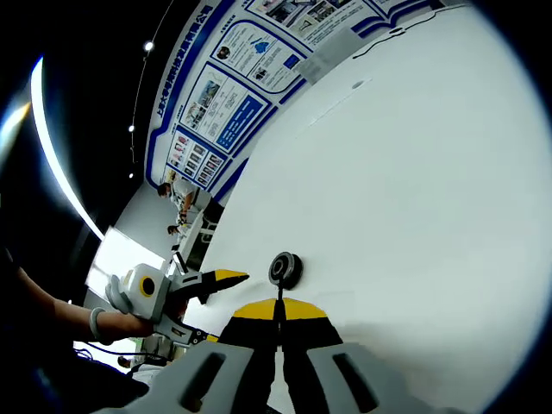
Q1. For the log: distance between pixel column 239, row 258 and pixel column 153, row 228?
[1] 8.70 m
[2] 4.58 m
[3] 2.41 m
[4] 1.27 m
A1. 2

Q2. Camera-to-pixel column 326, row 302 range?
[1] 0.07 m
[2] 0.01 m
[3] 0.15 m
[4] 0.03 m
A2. 3

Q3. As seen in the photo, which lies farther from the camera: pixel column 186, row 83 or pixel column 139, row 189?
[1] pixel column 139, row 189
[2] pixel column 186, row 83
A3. 1

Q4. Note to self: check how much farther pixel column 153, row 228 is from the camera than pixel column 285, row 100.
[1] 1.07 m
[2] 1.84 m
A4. 2

